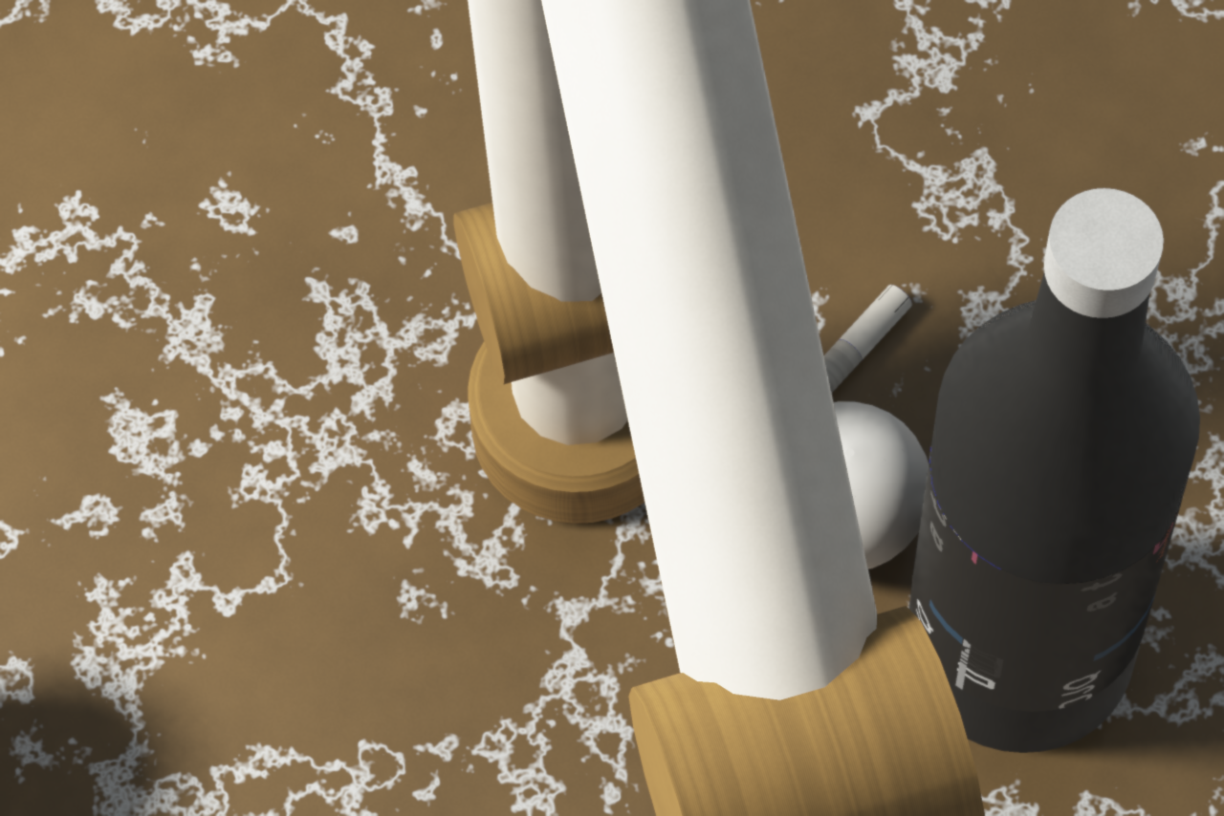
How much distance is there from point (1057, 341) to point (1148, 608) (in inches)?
7.39

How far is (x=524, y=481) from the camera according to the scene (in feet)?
4.446

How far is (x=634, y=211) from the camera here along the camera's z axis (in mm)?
839

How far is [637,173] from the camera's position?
83.8cm

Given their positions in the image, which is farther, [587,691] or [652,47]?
[587,691]

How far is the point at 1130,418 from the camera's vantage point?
1.150 m

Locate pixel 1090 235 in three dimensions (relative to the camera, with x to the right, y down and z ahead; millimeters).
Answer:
(126, -46, 1087)

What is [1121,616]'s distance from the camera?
4.107 ft

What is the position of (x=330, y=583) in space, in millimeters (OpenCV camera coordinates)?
(-94, 59, 1374)

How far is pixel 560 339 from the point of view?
126.5 centimetres

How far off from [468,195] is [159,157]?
110 millimetres

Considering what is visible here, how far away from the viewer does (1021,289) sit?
4.640 feet

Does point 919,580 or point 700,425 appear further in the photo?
point 919,580

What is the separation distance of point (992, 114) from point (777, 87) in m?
0.076

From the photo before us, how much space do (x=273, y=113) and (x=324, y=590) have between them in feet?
0.596

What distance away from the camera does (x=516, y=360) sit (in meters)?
1.266

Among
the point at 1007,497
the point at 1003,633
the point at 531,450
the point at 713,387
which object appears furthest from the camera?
the point at 531,450

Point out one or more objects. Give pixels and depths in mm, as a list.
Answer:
- battery (865, 333): 1397 mm
